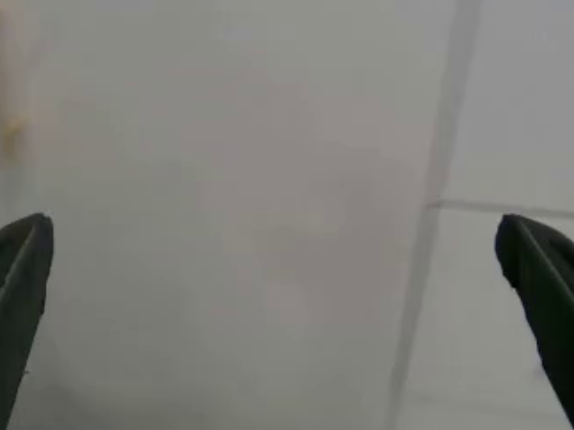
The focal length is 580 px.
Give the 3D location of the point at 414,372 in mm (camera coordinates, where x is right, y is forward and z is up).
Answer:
(133, 620, -166)

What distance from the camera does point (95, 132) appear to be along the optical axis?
0.508 m

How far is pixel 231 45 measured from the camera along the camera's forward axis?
1.467 feet

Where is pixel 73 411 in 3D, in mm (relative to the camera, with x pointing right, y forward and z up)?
(-288, 752, -265)

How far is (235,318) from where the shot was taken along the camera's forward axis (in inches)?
24.07

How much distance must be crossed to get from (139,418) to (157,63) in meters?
0.490

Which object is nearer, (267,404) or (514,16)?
(514,16)

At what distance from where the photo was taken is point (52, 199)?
1.819 feet

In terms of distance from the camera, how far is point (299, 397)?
667 mm

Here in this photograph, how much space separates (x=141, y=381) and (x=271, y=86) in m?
0.421

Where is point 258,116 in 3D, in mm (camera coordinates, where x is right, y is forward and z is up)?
(-24, 478, 80)

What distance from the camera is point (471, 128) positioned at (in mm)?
441

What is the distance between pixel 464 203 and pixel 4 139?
1.341ft

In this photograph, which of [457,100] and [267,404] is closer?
[457,100]

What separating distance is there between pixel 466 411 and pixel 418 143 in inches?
13.25

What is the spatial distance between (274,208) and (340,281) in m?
0.100

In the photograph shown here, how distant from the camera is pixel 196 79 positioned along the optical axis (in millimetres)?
467

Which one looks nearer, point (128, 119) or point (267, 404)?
point (128, 119)

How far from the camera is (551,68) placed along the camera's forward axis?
0.412 m

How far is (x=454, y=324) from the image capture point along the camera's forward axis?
0.560 m

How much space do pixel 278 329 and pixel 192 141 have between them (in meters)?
0.227
